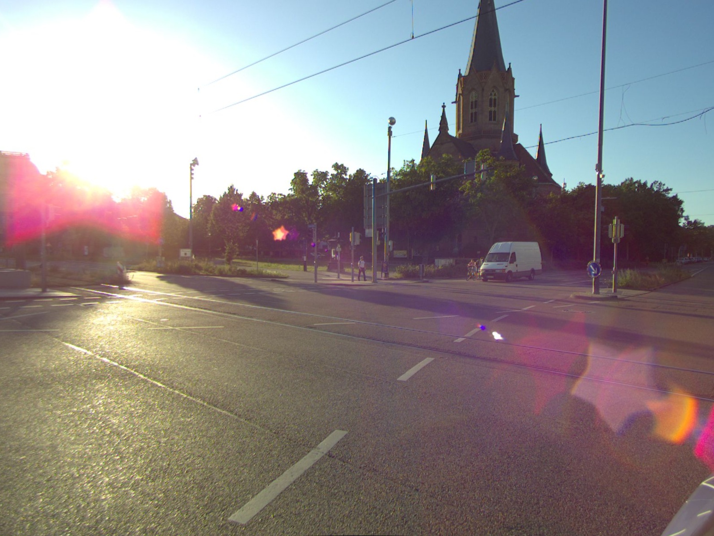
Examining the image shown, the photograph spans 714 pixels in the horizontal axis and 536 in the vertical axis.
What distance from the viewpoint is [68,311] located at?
10.5 meters

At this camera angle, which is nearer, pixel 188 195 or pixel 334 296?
pixel 334 296

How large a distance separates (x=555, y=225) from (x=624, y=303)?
48100 millimetres

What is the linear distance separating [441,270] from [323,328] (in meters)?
30.2

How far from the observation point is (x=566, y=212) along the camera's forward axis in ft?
188

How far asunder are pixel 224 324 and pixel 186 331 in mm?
1084

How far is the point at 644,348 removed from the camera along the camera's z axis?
7.49 m

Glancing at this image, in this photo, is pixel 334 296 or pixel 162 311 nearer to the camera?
pixel 162 311

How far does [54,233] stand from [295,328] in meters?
85.1

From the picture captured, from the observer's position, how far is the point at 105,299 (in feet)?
44.2

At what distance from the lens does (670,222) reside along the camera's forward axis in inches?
2826

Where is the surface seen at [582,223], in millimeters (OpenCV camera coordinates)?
(32420, -6200, 63439)

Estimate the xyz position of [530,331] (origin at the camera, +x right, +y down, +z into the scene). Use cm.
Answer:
(352, 123, 895)

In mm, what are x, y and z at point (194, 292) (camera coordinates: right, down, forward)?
(-5956, 869, 16291)

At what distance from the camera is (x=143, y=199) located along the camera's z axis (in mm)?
46544

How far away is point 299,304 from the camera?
12976mm

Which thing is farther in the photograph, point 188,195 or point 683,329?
point 188,195

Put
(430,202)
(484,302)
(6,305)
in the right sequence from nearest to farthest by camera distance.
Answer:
(6,305) → (484,302) → (430,202)

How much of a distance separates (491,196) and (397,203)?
67.2 ft

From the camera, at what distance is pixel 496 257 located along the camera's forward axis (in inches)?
1198

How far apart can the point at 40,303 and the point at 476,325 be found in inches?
446

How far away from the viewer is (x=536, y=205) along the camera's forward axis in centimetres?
5458

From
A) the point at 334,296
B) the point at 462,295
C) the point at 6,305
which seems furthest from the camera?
the point at 462,295
